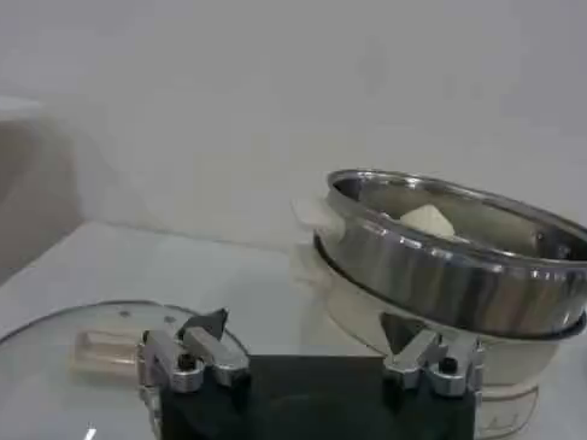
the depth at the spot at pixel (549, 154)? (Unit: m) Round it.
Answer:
around 0.72 m
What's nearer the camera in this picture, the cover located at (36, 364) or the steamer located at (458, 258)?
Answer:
the steamer
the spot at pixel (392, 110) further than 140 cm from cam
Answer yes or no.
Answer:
no
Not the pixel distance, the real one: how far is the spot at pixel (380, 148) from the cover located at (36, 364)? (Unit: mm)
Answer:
around 595 mm
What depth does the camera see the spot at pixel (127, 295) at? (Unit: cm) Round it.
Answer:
around 56 cm
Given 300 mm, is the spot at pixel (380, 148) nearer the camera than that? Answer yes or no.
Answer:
no
